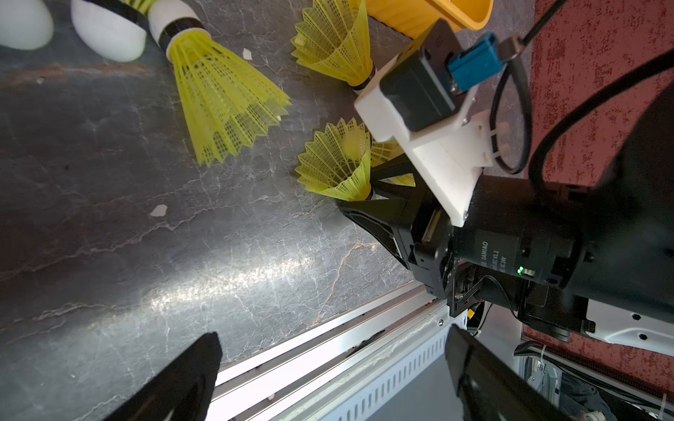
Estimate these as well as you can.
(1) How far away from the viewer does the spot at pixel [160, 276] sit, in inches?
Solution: 5.8
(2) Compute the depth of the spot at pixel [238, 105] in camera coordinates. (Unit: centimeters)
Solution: 11.4
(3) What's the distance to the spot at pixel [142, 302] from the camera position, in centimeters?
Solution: 14.3
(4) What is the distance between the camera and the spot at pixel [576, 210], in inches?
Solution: 4.7
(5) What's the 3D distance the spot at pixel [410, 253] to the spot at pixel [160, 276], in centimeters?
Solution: 16.0
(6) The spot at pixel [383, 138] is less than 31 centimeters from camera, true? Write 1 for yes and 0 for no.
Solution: 1
